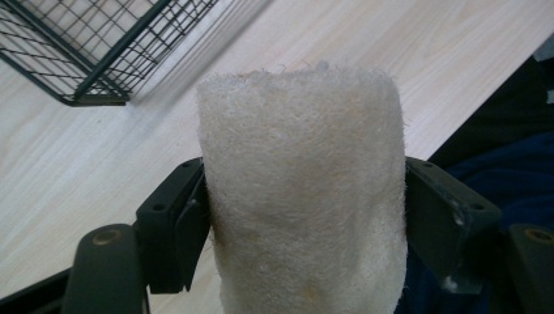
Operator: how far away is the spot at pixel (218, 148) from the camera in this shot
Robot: Estimated at 2.9 inches.
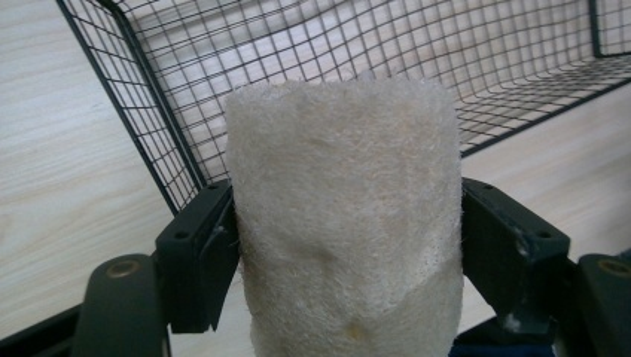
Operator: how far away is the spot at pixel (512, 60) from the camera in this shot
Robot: Estimated at 10.7 inches.
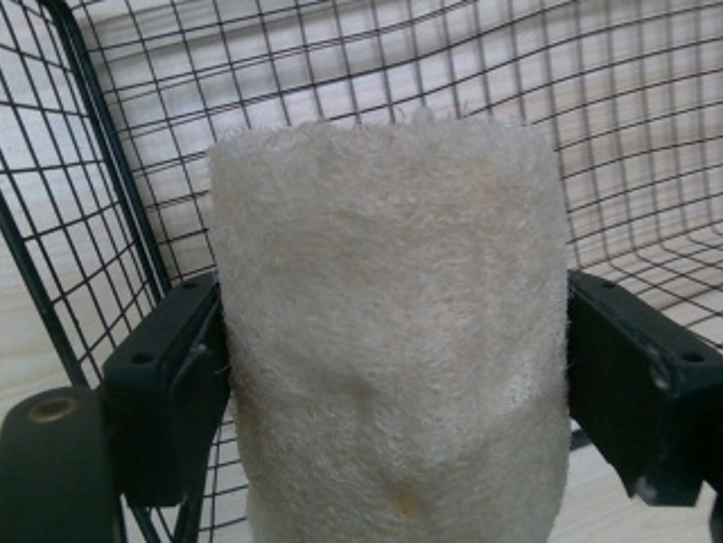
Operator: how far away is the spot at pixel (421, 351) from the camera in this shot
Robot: Estimated at 2.7 inches.
